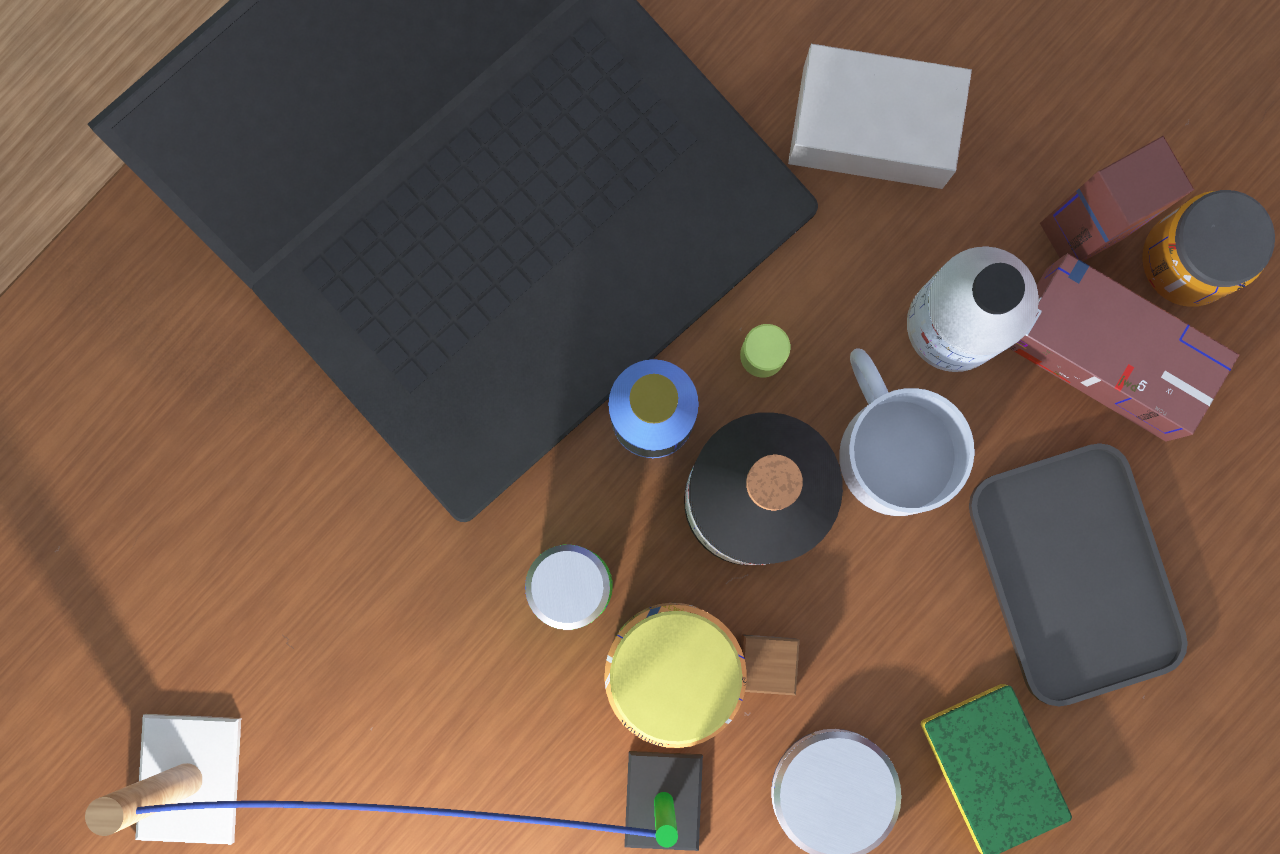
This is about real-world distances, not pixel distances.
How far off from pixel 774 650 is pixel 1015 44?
0.45 metres

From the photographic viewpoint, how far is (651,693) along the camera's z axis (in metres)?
1.37

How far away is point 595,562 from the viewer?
1.38 metres

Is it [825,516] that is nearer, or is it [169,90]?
[825,516]

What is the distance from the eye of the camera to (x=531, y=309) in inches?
59.59

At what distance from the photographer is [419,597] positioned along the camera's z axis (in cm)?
151.3

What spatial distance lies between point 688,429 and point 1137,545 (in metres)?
0.34

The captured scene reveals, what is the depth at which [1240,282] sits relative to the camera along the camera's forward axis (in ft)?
4.68

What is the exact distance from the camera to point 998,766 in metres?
1.48

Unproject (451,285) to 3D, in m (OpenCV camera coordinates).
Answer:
(-0.129, -0.097, 1.515)

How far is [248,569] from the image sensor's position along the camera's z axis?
4.967 ft

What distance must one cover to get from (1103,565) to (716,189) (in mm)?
369

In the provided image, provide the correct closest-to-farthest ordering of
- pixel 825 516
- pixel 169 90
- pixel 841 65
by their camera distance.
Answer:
pixel 825 516 < pixel 169 90 < pixel 841 65

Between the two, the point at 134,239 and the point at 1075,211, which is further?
the point at 134,239

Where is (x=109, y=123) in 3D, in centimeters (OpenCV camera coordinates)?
(-32.3, -18.5, 134.7)

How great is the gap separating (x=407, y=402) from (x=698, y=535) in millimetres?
229

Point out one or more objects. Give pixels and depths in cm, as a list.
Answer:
- cylinder [765, 350]: 146.7 cm
- cube [770, 664]: 147.2 cm

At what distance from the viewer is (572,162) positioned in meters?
1.52
